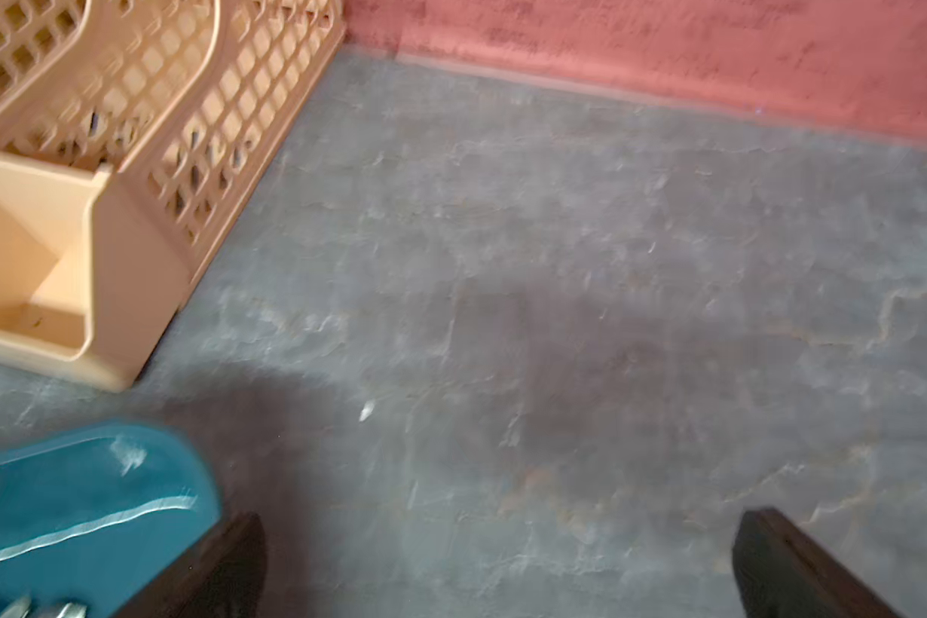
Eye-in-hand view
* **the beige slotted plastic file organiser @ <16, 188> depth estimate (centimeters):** 25
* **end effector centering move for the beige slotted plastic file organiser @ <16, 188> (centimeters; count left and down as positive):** 23, 0
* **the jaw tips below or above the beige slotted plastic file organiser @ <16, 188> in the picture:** below
